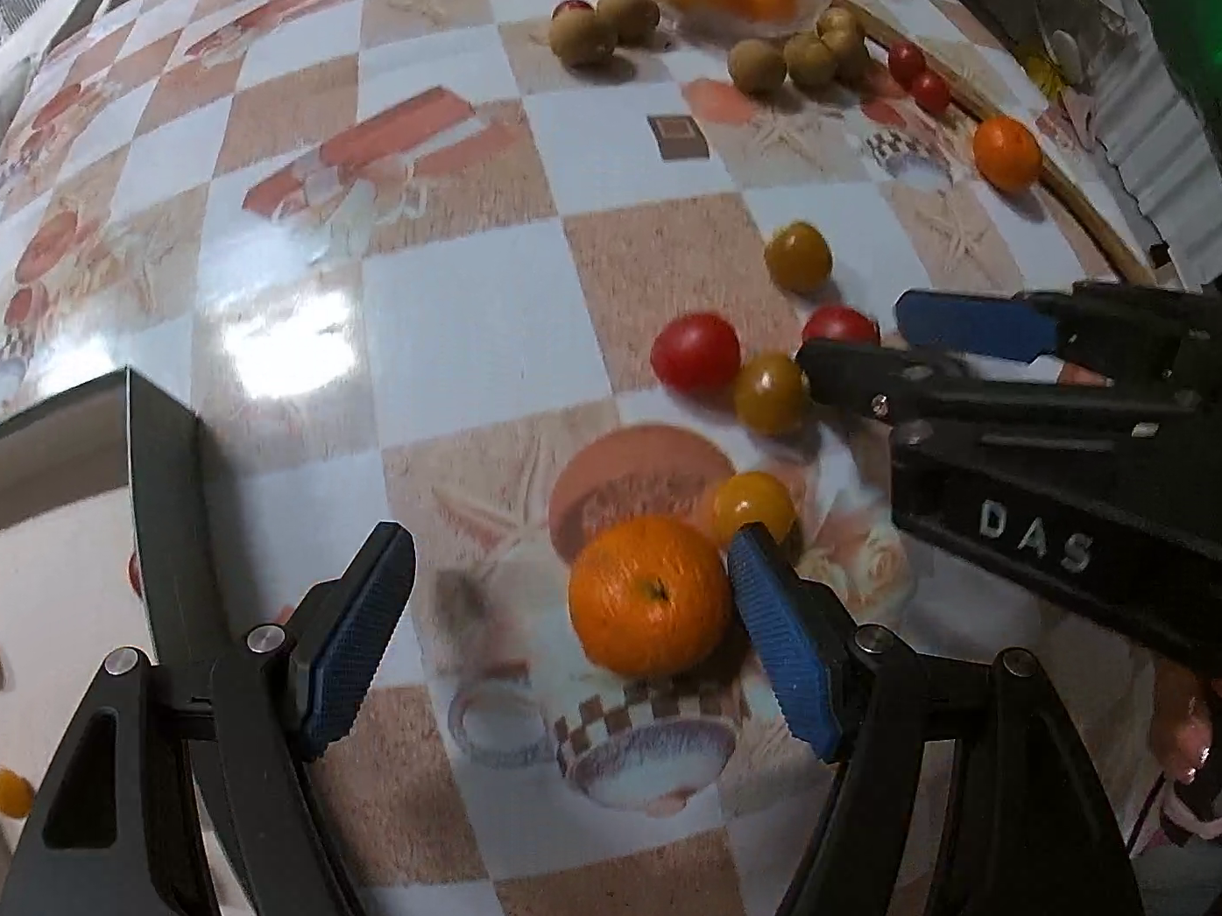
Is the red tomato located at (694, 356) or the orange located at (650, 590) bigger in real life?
The orange.
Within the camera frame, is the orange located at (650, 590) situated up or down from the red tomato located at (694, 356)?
Down.
